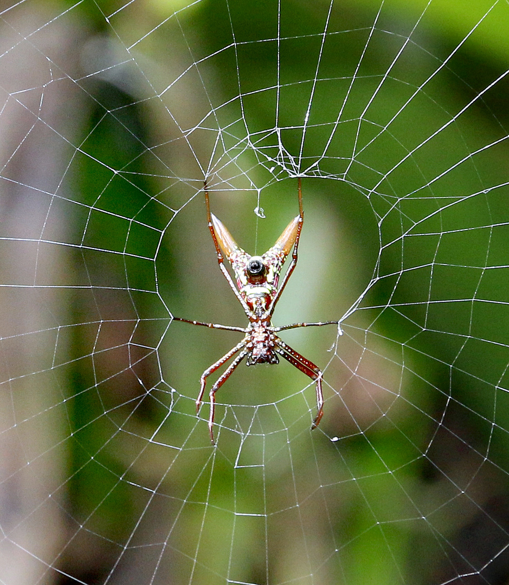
range to the spider = 4.9 centimeters
distance between the spider seen at (257, 308) and pixel (217, 291) = 0.4 centimeters
pixel (124, 115) to pixel (135, 412) straight line = 2.2 centimeters
estimated depth of pixel (124, 115) = 4.7 centimeters
pixel (217, 291) depth from viewpoint = 5.2 centimeters
